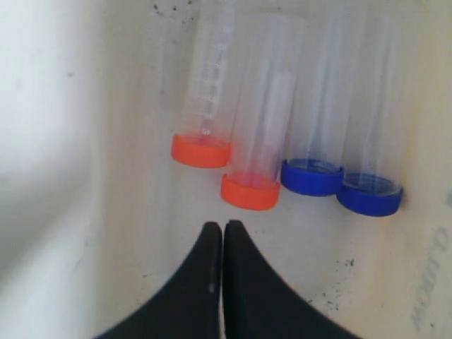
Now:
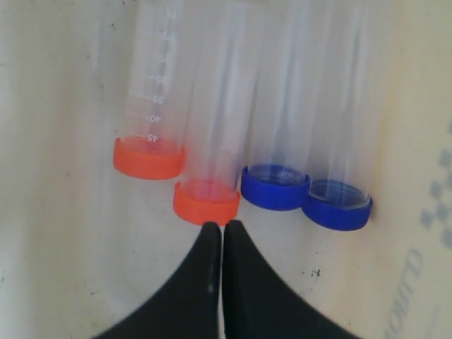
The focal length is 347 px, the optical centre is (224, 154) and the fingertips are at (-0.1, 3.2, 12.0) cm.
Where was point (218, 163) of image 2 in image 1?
[260, 155]
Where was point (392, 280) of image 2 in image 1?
[421, 260]
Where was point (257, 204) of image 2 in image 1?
[295, 191]
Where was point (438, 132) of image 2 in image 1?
out of view
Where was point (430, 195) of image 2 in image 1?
out of view
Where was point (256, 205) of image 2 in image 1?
[294, 191]
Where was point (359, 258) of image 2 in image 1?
[391, 244]
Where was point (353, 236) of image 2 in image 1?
[385, 225]
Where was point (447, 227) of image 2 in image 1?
out of view
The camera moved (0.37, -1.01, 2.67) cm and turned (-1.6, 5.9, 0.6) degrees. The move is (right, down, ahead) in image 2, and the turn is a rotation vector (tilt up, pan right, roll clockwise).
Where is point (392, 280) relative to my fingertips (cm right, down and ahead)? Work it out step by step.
Match in image 1: (421, 260)
Lens distortion: small
With the camera's turn undone = (421, 260) rotated by (1.6, -5.9, -0.6) degrees = (376, 243)
Disparity in y = 243 - 280 = -37 px
Pixels from centre = 243 - 154 = 89 px
Depth = (focal length * move down - pixels from centre * move ahead) / disparity = (347 * (-1.01) - 89 * 2.67) / (-37) = (-350.47 - 237.63) / (-37) = -588.1 / (-37) = 15.9 cm
Right of the camera = (x - centre x) * depth / focal length = (392 - 224) * 15.9 / 347 = 7.7 cm
Down from the camera = (y - centre y) * depth / focal length = (280 - 154) * 15.9 / 347 = 5.8 cm
Offset = (right, down, depth) - fingertips = (7.7, 5.8, 15.9) - (-0.1, 3.2, 12.0) = (7.8, 2.6, 3.9) cm
Would closing now pinch that exact spot? no
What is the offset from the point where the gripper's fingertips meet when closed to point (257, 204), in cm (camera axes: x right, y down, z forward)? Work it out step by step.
Match in image 1: (295, 191)
Lens distortion: small
With the camera's turn undone = (295, 191) rotated by (1.6, -5.9, -0.6) degrees = (259, 180)
Disparity in y = 180 - 204 = -24 px
Pixels from centre = 180 - 154 = 26 px
Depth = (focal length * move down - pixels from centre * move ahead) / disparity = (347 * (-1.01) - 26 * 2.67) / (-24) = (-350.47 - 69.42) / (-24) = -419.89 / (-24) = 17.5 cm
Right of the camera = (x - centre x) * depth / focal length = (257 - 224) * 17.5 / 347 = 1.7 cm
Down from the camera = (y - centre y) * depth / focal length = (204 - 154) * 17.5 / 347 = 2.5 cm
Offset = (right, down, depth) - fingertips = (1.7, 2.5, 17.5) - (-0.1, 3.2, 12.0) = (1.8, -0.7, 5.5) cm
Would closing now pinch that exact spot? no
